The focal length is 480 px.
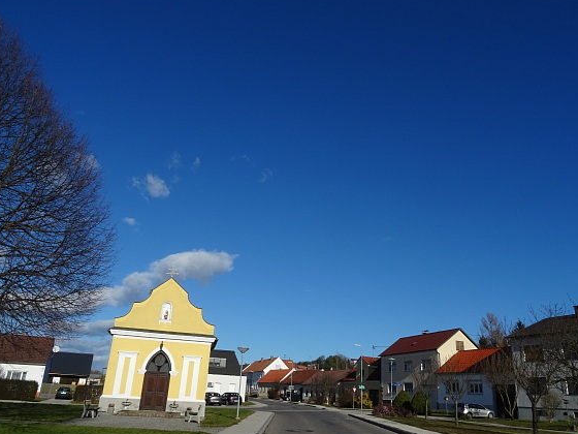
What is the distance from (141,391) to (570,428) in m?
28.5

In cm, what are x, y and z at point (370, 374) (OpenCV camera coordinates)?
(1185, 2300, 6881)

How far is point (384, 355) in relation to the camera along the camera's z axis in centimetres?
6632

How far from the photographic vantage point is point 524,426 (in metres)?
33.7

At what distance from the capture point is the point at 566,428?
32573 mm

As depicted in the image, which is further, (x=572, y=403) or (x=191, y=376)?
(x=572, y=403)

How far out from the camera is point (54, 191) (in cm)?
1631

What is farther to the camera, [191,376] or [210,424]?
[191,376]

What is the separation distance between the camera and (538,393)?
980 inches

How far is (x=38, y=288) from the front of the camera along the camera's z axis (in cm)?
1646

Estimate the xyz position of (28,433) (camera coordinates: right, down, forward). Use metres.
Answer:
(-9.06, 7.53, 16.75)

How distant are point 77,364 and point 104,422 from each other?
51353 mm

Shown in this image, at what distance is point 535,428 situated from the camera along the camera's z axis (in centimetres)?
2406

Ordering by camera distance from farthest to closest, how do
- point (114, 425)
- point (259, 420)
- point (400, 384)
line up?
point (400, 384)
point (259, 420)
point (114, 425)

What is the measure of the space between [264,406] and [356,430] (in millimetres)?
34548

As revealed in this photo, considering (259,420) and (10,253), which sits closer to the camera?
(10,253)

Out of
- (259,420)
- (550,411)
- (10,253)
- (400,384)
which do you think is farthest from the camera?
(400,384)

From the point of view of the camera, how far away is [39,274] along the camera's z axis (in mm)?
16224

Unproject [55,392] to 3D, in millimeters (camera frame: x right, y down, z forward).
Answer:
(-29560, 22179, 60932)

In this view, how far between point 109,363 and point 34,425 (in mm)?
10639

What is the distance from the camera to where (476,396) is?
48.8 m

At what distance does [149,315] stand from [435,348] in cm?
3861

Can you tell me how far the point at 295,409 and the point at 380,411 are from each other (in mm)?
14823
